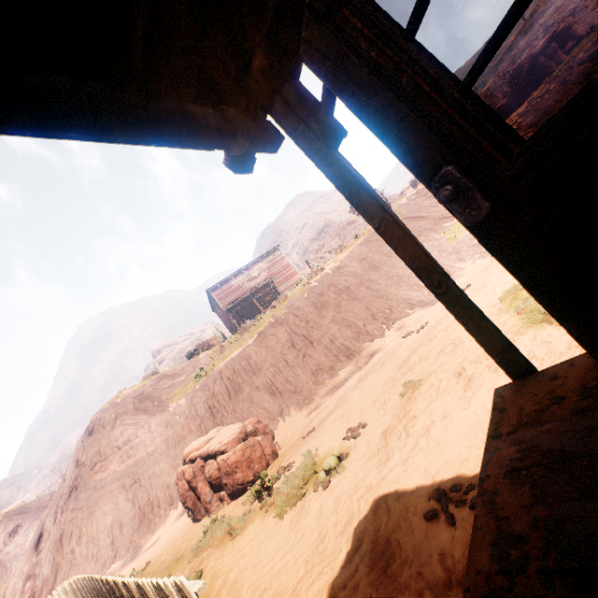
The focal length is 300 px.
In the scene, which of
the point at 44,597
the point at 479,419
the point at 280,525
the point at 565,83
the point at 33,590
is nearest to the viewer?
the point at 479,419

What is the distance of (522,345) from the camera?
436 cm

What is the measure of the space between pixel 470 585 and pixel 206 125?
2.48m

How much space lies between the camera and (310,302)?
58.3 feet

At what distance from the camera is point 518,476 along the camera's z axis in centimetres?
126

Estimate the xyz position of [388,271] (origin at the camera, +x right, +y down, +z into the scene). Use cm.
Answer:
(517, -160, 1733)

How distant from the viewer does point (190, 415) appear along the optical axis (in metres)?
16.3

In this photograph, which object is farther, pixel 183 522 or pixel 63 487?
pixel 63 487

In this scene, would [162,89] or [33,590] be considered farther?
[33,590]

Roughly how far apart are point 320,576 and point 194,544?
6.03 metres

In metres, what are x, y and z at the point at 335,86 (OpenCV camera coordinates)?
(0.19, -1.08, 1.51)

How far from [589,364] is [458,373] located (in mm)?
3961

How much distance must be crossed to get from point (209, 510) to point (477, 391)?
8649mm

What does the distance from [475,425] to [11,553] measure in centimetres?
4771

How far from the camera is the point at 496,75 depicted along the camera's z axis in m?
55.9

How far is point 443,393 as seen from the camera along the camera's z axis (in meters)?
4.89

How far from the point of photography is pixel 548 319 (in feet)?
14.3

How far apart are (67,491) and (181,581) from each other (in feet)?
70.8

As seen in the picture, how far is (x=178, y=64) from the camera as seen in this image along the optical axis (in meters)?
1.83

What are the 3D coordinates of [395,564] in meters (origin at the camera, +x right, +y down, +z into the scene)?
(0.86, 2.35, 2.64)

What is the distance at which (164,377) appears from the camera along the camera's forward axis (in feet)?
76.4

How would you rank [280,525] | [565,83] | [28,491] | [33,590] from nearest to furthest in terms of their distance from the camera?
[280,525] → [33,590] → [565,83] → [28,491]

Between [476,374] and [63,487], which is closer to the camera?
[476,374]
